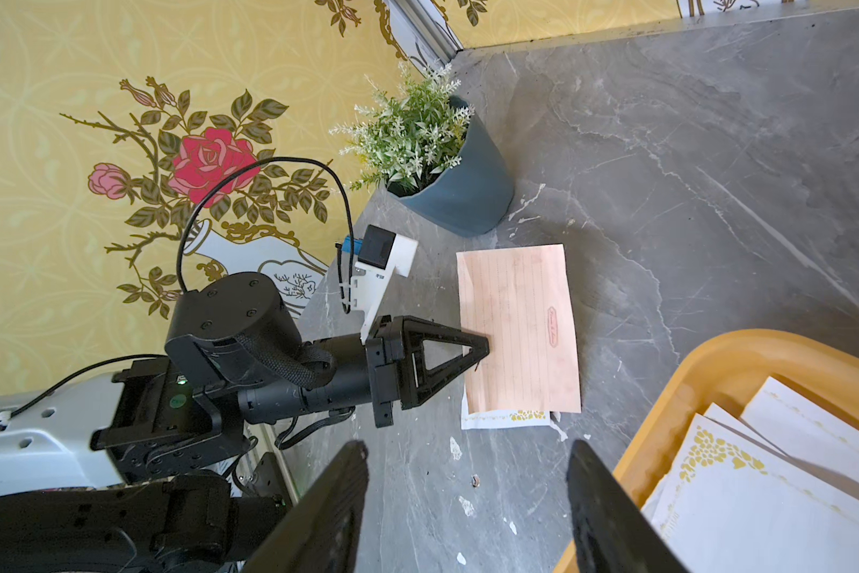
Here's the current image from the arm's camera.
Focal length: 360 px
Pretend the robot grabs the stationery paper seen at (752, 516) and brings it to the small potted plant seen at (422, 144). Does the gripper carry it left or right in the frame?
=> left
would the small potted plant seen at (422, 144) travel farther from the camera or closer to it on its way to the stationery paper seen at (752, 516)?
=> closer
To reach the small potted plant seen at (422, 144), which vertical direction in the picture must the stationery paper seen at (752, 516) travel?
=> up
